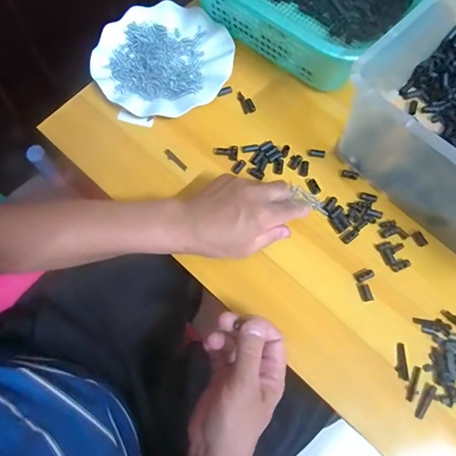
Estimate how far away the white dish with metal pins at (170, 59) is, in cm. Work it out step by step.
Edge pixels: (89, 61), (233, 60)
Physical size: about 19.6 cm
Size in the image = sqrt((233 - 89)^2 + (61 - 60)^2) = 144 px
Focal length: about 370 px
Depth = focal length * physical size / size in the image = 370 * 19.6 / 144 = 50.4 cm
